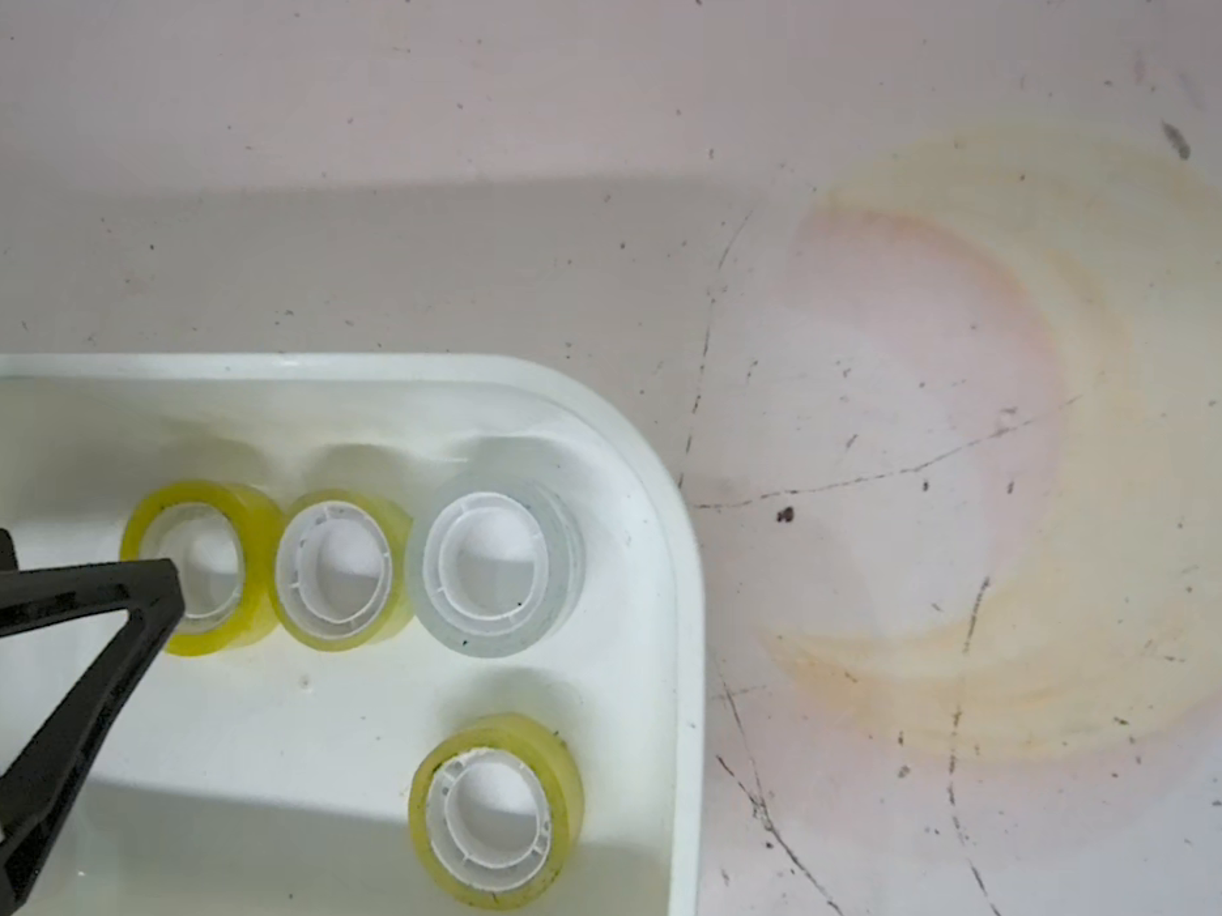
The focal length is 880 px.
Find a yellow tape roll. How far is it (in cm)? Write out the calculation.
Location: (494, 788)
Opposite edges: (421, 858), (575, 770)
Apparent size = √((575 - 421)² + (858 - 770)²) = 177 px
Physical size ≈ 4.8 cm
Distance from the camera = focal length × physical size / apparent size = 880 × 4.8 / 177 = 23.9 cm
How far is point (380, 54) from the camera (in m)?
0.260
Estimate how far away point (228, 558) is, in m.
0.267
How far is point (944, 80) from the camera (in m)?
0.225
